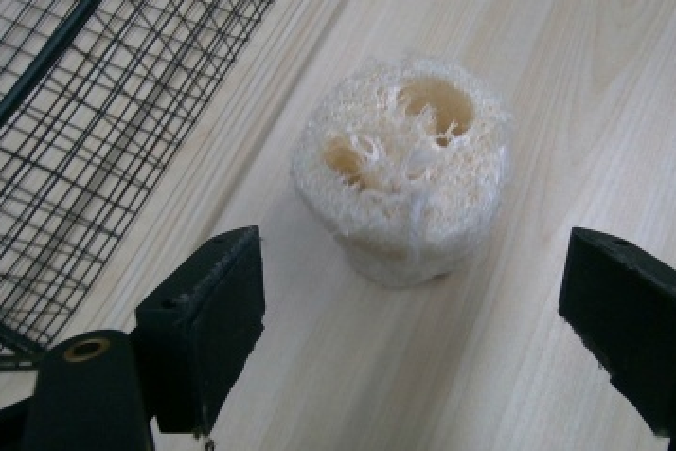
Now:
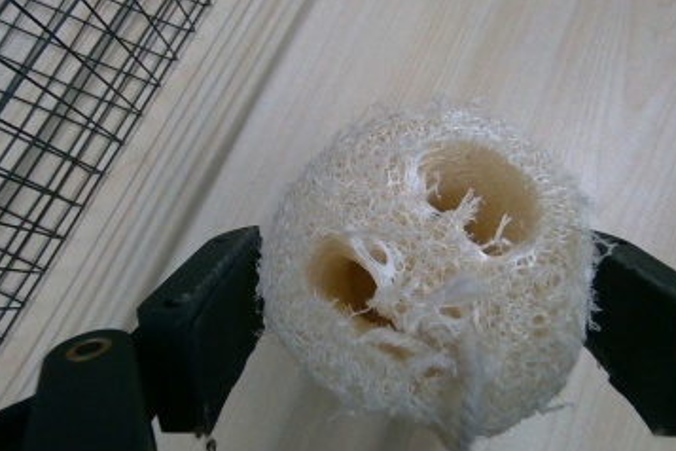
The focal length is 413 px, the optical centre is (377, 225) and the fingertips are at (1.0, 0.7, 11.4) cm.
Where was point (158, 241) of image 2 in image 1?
[217, 193]
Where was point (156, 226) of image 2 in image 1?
[216, 182]
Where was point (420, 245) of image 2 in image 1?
[394, 138]
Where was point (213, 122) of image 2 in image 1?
[261, 105]
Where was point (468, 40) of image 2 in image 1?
[461, 39]
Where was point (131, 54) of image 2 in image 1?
[201, 58]
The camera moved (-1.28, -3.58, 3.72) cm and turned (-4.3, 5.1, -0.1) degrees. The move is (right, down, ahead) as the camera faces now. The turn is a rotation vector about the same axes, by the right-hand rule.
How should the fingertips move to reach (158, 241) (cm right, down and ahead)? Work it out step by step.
Match in image 1: (217, 193)
Lens distortion: small
Corrected for the turn = (217, 193) rotated by (4.3, -5.1, 0.1) degrees = (171, 159)
Parallax in y = 159 − 241 = -82 px
Pixels from centre = 159 − 225 = -66 px
Depth = (focal length × move down − pixels from centre × move ahead) / parallax = (413 × (-3.58) − (-66) × 3.72) / (-82) = (-1478.54 − (-245.52)) / (-82) = -1233.02 / (-82) = 15.0 cm
Right of the camera = (x − centre x) × depth / focal length = (158 − 377) × 15.0 / 413 = -8.0 cm
Down from the camera = (y − centre y) × depth / focal length = (241 − 225) × 15.0 / 413 = 0.6 cm
From the fingertips = (right, down, depth) − fingertips = (-8.0, 0.6, 15.0) − (1.0, 0.7, 11.4) = (-9.0, -0.1, 3.6) cm
Between the fingers? no
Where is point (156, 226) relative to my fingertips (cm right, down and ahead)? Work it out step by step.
Match in image 1: (216, 182)
Lens distortion: small
Corrected for the turn = (216, 182) rotated by (4.3, -5.1, 0.1) degrees = (170, 148)
Parallax in y = 148 − 226 = -78 px
Pixels from centre = 148 − 225 = -77 px
Depth = (focal length × move down − pixels from centre × move ahead) / parallax = (413 × (-3.58) − (-77) × 3.72) / (-78) = (-1478.54 − (-286.44)) / (-78) = -1192.1 / (-78) = 15.3 cm
Right of the camera = (x − centre x) × depth / focal length = (156 − 377) × 15.3 / 413 = -8.2 cm
Down from the camera = (y − centre y) × depth / focal length = (226 − 225) × 15.3 / 413 = 0.0 cm
From the fingertips = (right, down, depth) − fingertips = (-8.2, 0.0, 15.3) − (1.0, 0.7, 11.4) = (-9.2, -0.7, 3.9) cm
Between the fingers? no
